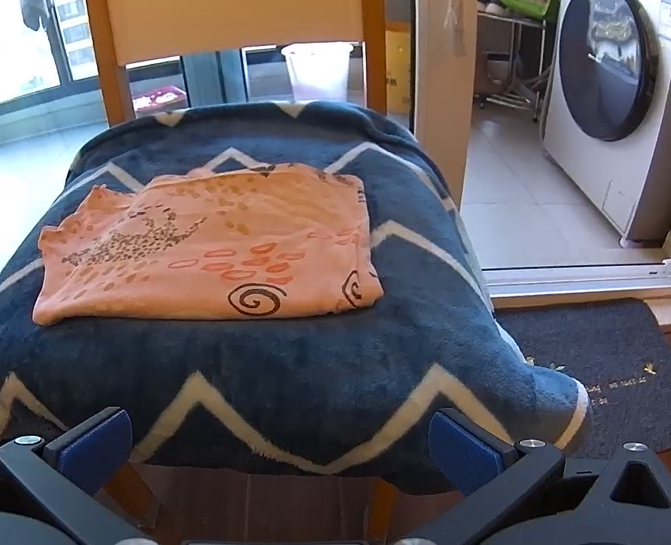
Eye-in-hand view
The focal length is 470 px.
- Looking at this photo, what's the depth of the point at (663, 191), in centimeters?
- Close to 106.3 centimeters.
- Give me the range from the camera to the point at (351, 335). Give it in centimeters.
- 30.8 centimeters or so.
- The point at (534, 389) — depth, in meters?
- The depth is 0.303 meters.
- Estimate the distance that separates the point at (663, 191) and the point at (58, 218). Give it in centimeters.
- roughly 137.1 centimeters
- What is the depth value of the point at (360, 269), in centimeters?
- Close to 34.2 centimeters.
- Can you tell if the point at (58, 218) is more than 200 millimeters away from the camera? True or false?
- true
